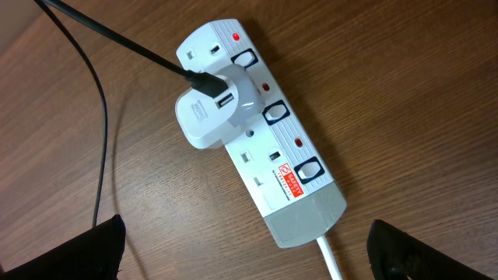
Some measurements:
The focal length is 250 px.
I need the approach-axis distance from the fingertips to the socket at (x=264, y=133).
Around 122 millimetres to go.

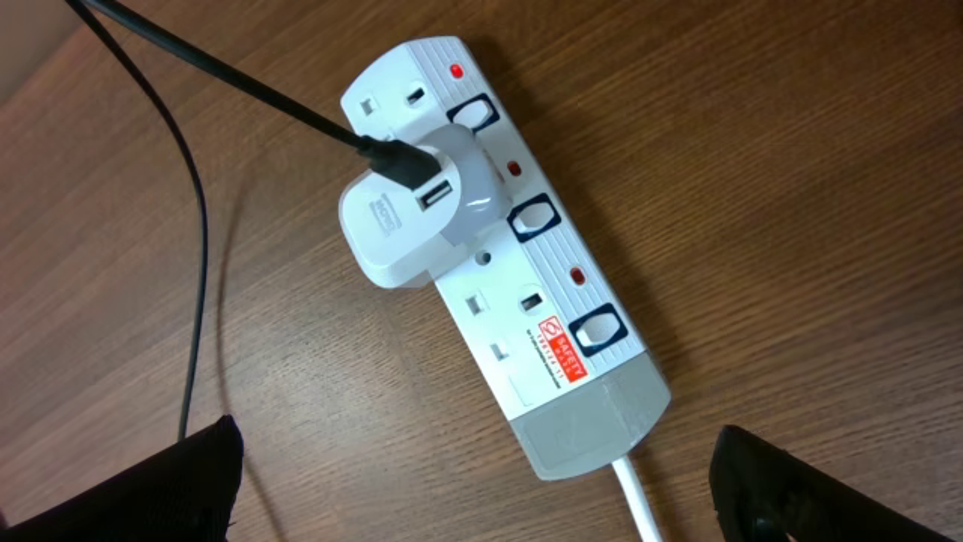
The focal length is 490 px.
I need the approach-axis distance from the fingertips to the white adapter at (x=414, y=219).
Around 108 millimetres to go.

